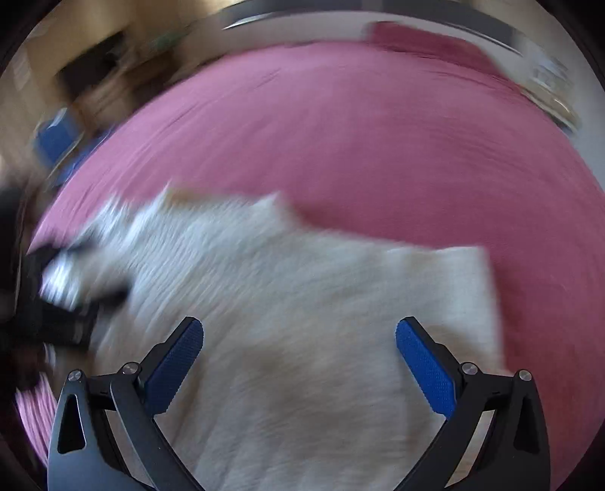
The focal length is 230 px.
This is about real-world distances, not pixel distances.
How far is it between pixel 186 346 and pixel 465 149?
247 millimetres

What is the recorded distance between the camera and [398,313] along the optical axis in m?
0.110

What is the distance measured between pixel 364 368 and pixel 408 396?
27 mm

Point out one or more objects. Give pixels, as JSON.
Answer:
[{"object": "blue chair", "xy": [56, 139]}]

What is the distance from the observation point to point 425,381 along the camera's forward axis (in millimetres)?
69

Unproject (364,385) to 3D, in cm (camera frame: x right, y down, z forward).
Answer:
(3.1, 6.1, 9.3)

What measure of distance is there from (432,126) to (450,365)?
0.212m

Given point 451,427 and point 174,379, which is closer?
point 451,427

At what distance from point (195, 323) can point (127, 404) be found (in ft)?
0.183

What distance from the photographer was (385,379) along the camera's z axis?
0.093 metres

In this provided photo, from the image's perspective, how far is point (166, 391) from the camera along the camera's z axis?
0.063m

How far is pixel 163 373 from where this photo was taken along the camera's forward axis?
0.064 metres

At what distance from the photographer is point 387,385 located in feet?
0.300

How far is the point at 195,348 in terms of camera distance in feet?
0.304

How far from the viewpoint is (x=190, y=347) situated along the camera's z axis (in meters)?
0.088

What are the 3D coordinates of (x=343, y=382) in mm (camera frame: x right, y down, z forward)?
(21, 60, 96)
